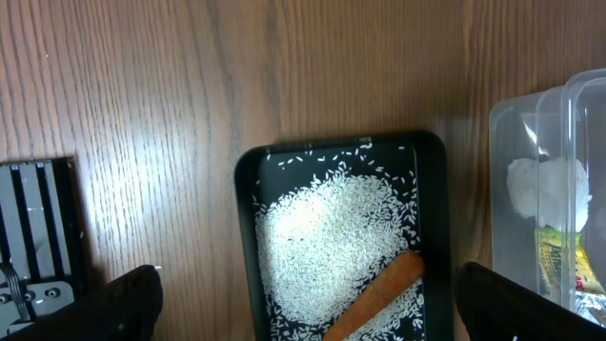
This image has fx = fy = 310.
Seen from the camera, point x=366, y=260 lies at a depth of 317 millimeters.
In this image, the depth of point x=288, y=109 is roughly 295 millimeters.
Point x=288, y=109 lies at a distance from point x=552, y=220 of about 255 millimeters.
